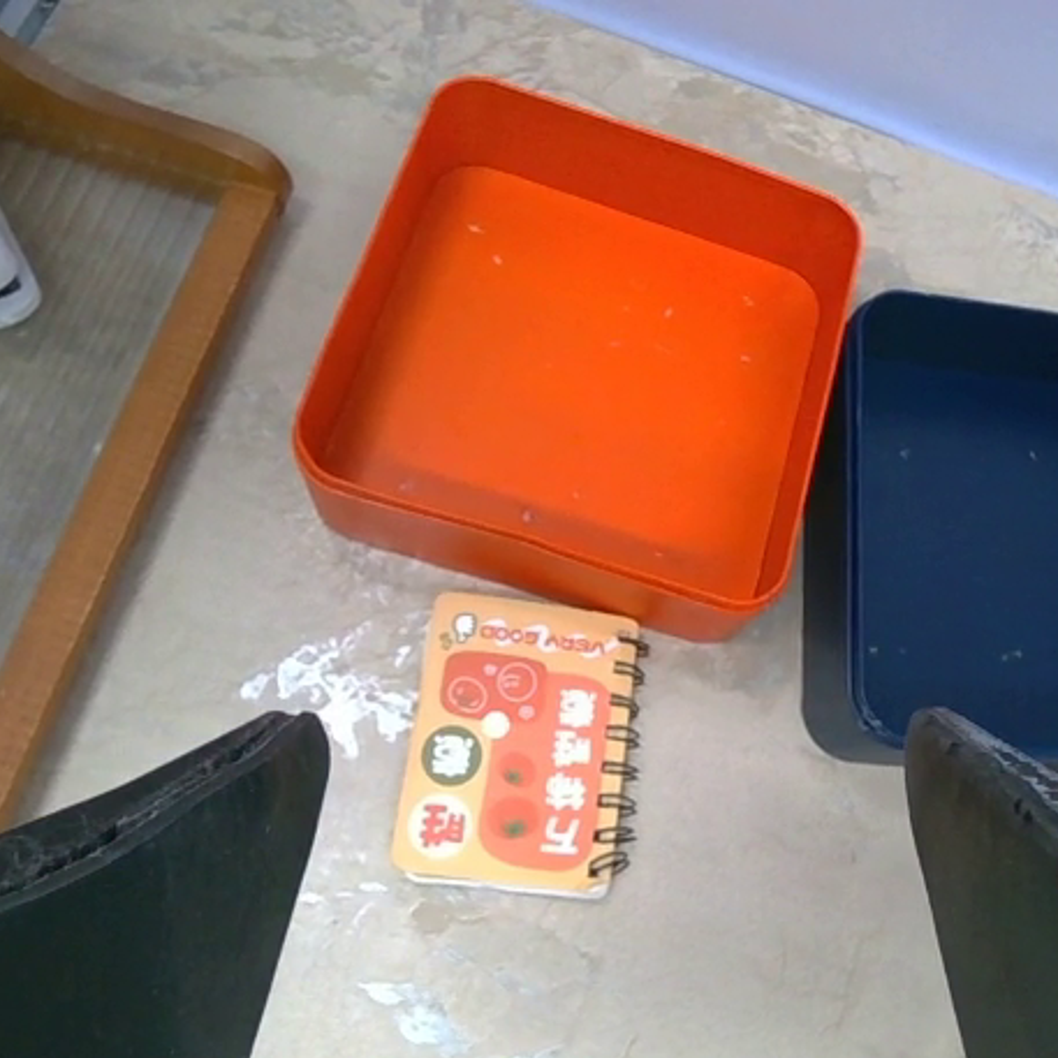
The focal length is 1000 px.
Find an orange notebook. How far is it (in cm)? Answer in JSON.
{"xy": [515, 809], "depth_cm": 36.5}
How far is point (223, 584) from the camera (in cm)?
37.9
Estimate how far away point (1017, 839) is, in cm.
10.4
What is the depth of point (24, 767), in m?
0.330
